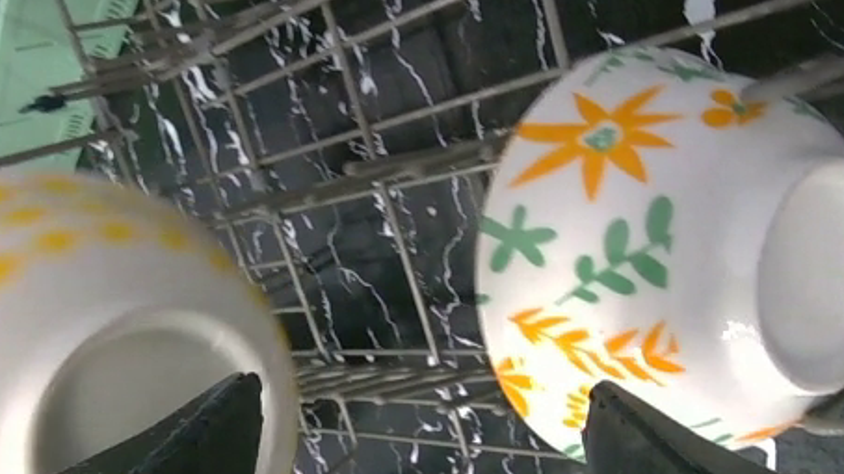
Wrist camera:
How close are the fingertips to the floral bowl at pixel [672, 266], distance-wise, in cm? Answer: The gap is 6.2 cm.
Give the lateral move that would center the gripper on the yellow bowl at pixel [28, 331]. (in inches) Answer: I'd say 2.7 in left.
